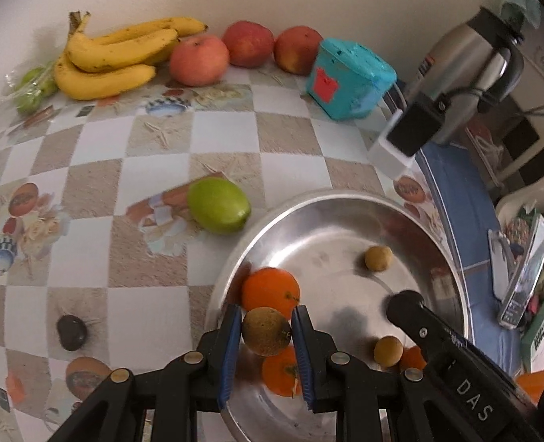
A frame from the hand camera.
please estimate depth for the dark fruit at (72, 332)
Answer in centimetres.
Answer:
Seen from the camera, the dark fruit at (72, 332) lies at a depth of 11.5 centimetres.
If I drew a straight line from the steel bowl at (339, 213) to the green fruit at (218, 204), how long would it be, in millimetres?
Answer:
The green fruit at (218, 204) lies at a distance from the steel bowl at (339, 213) of about 98 millimetres.
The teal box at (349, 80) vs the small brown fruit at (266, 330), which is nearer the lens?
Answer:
Of the teal box at (349, 80) and the small brown fruit at (266, 330), the one in front from the camera's view is the small brown fruit.
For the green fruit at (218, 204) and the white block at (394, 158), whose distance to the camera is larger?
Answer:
Of the green fruit at (218, 204) and the white block at (394, 158), the one sitting further away is the white block.
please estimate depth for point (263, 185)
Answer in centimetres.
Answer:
The z-distance from the camera to point (263, 185) is 21.5 centimetres.
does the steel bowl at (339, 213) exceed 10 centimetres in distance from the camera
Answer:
Yes.
